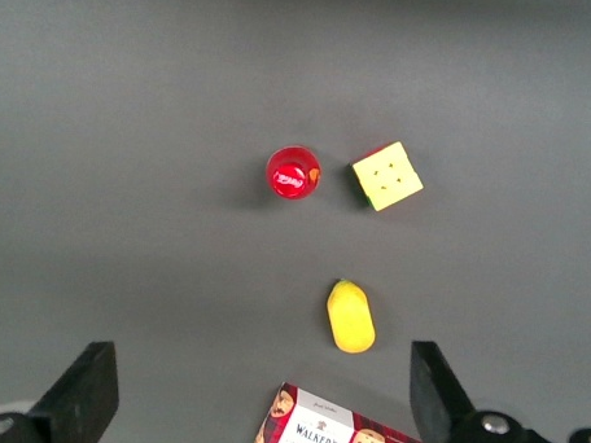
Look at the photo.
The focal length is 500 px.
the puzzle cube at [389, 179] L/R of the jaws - right
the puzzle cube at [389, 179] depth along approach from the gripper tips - 38 centimetres
